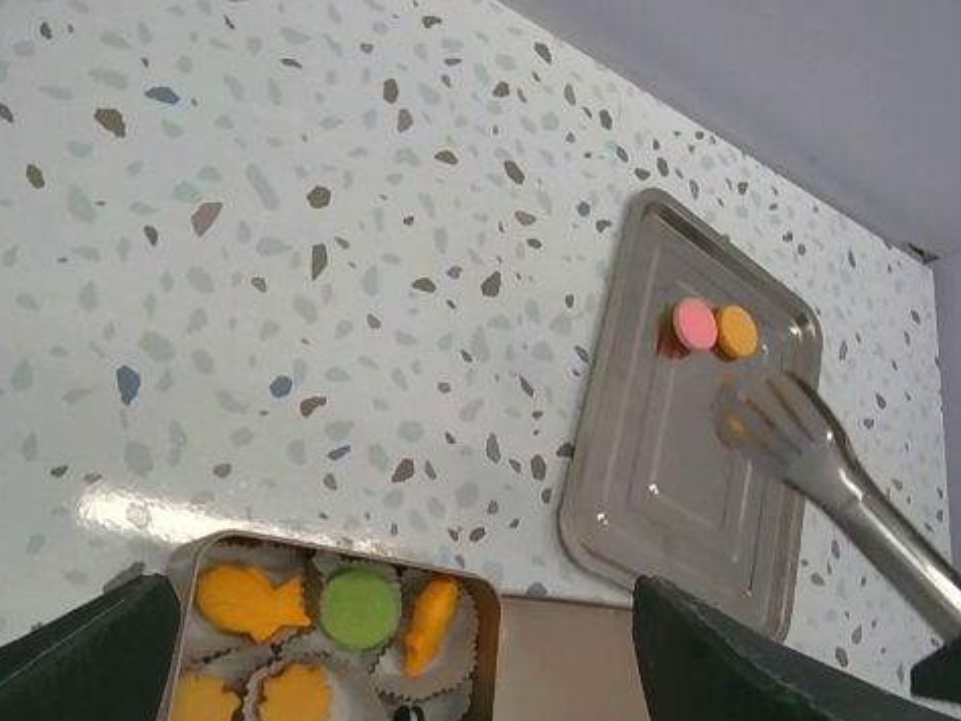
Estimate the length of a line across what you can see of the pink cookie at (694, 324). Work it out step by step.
Real size ≈ 4.5 cm
Opposite edges: (694, 298), (694, 349)
Size in pixels = 349 − 298 = 51 px
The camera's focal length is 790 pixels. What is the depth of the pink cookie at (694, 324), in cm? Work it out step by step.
Distance = focal length × real size ÷ size in pixels = 790 × 4.5 ÷ 51 = 69.7 cm
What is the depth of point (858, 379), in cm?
81.4
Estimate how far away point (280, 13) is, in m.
0.529
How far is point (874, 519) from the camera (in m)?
0.367
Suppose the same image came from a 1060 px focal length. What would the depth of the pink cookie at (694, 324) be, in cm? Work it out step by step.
Distance = focal length × real size ÷ size in pixels = 1060 × 4.5 ÷ 51 = 93.5 cm
